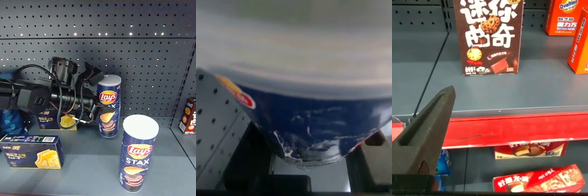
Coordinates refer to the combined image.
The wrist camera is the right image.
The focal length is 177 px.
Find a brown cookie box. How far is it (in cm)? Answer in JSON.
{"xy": [488, 35], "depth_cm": 26.9}
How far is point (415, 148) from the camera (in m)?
0.07
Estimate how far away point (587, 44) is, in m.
0.28
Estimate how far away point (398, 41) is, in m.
0.39
